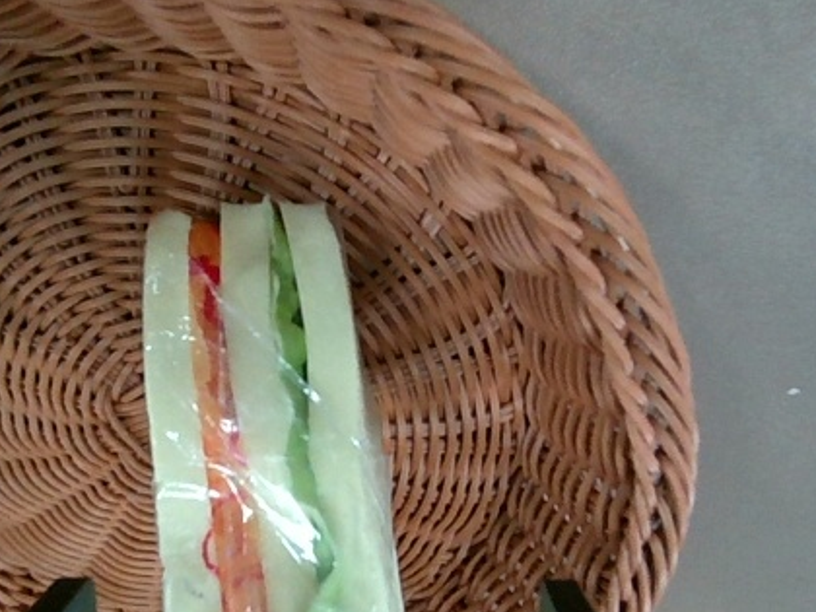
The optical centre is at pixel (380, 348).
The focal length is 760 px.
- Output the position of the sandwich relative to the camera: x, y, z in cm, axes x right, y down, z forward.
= [-2.1, 5.1, 16.2]
